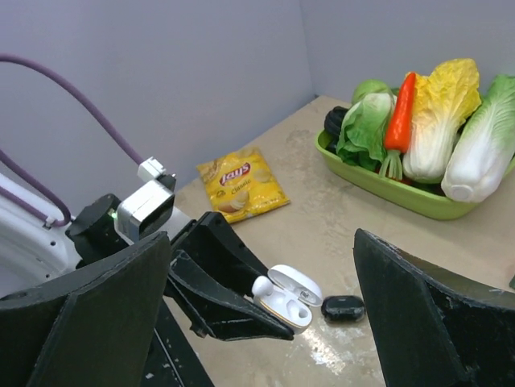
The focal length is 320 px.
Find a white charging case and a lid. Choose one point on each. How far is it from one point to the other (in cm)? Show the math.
White charging case: pixel (295, 292), depth: about 27.3 cm
Lid: pixel (286, 277), depth: about 26.8 cm
Gap in the image plane: about 1.6 cm
Depth gap = 27.3 - 26.8 = 0.5 cm
Straight-line distance = sqrt(gap in the image plane^2 + depth gap^2) = sqrt(1.6^2 + 0.5^2) = 1.7 cm
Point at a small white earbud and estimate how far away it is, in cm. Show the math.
Pixel: (263, 286)
Opposite edges: (253, 286), (273, 286)
Apparent size = 273 - 253 = 20 px
Physical size: about 1.7 cm
Depth = focal length * physical size / apparent size = 320 * 1.7 / 20 = 27.2 cm
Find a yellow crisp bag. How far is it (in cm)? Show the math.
Pixel: (244, 189)
Opposite edges: (209, 197), (271, 173)
Apparent size = sqrt((271 - 209)^2 + (197 - 173)^2) = 66 px
Physical size: about 15.9 cm
Depth = focal length * physical size / apparent size = 320 * 15.9 / 66 = 77.1 cm
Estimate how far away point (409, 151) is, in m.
0.55
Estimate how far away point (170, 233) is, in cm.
28.2
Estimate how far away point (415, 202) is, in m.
0.55
